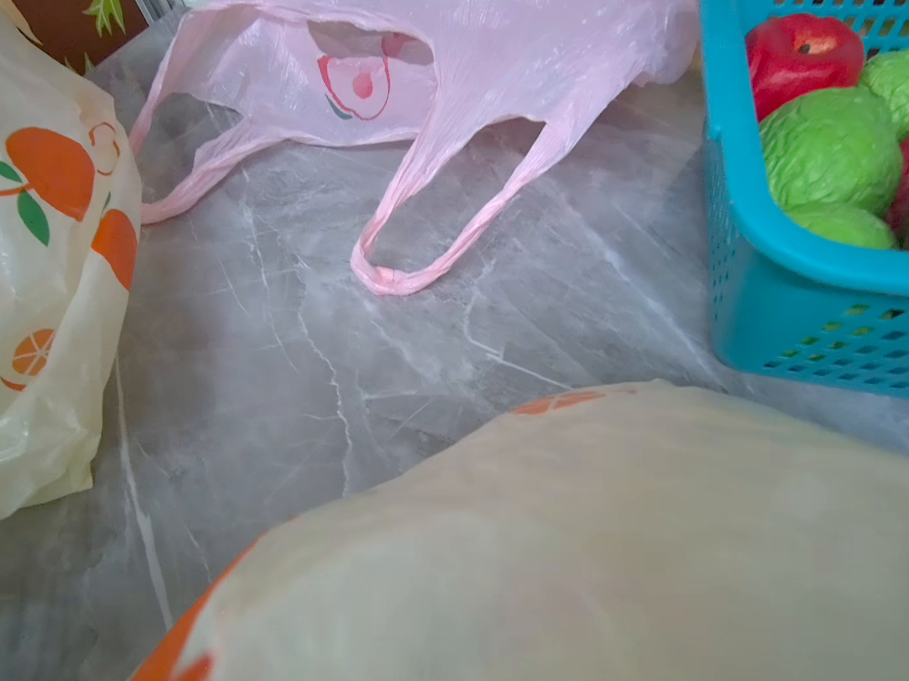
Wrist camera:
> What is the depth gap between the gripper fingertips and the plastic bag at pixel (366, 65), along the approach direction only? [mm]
Approx. 299 mm.
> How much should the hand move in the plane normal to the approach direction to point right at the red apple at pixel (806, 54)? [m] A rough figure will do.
Shift 0.19 m to the right and 0.13 m up.
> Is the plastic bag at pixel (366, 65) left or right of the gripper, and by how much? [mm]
I'd say 62 mm to the left.
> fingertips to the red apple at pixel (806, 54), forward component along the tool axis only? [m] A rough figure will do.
It's 0.23 m.
